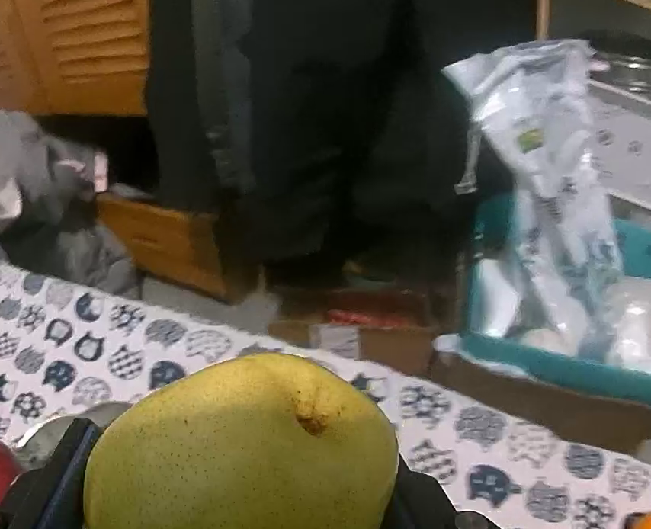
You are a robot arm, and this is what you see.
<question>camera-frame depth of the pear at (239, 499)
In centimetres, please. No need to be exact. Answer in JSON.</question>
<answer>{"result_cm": 8}</answer>
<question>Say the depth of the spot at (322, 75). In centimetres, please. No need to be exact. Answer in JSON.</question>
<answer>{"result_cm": 48}</answer>
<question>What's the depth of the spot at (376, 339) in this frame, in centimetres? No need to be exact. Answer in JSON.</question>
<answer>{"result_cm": 74}</answer>
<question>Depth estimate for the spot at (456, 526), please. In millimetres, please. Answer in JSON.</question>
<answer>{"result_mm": 78}</answer>
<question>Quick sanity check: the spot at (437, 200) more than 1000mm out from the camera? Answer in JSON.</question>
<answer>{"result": false}</answer>
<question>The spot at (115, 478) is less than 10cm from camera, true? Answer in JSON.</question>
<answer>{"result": true}</answer>
